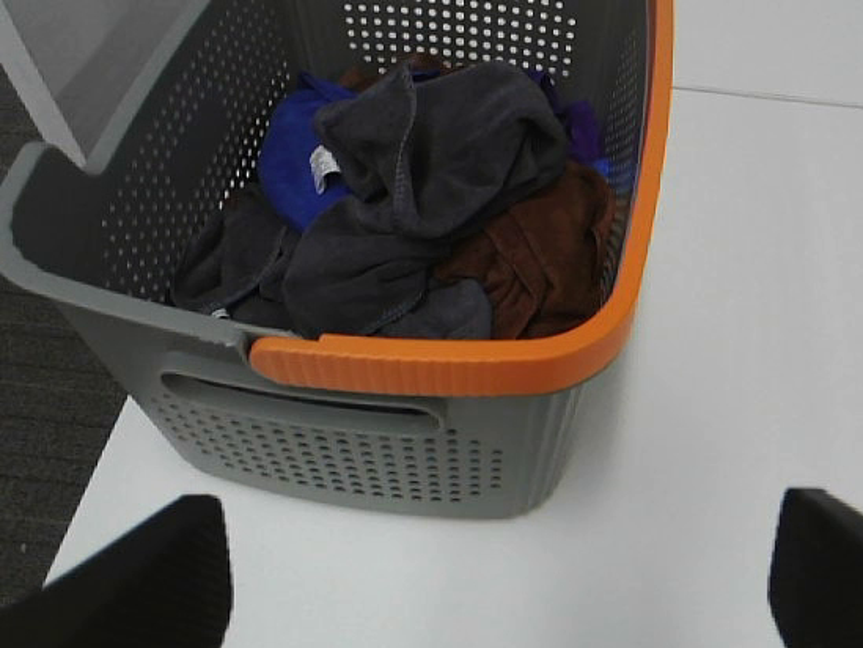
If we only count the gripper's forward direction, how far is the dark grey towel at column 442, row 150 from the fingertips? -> About 37.0 cm along the axis.
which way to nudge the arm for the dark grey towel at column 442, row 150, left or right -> Left, I think.
